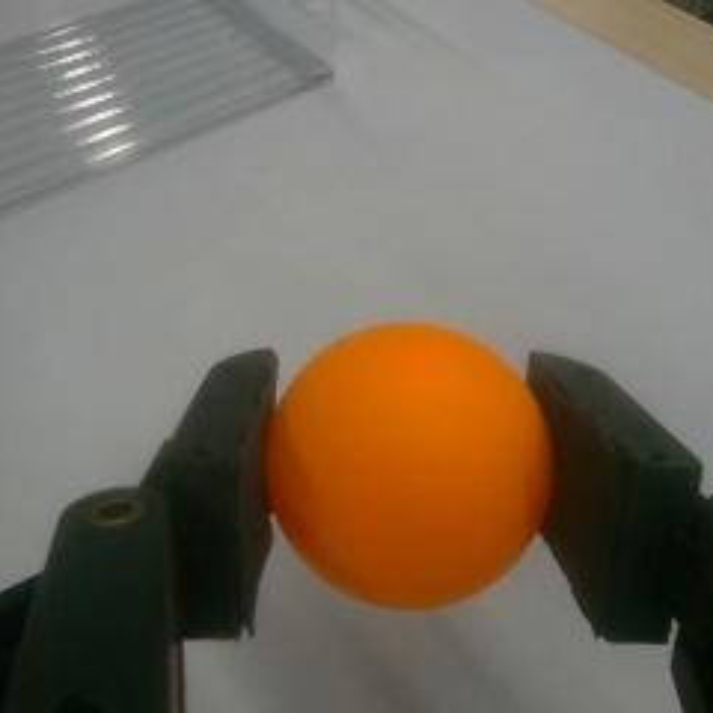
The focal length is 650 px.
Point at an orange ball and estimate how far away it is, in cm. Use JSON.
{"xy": [408, 444], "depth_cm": 6.8}
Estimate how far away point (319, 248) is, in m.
0.200
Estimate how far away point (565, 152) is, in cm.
23.2
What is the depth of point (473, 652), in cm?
13.6
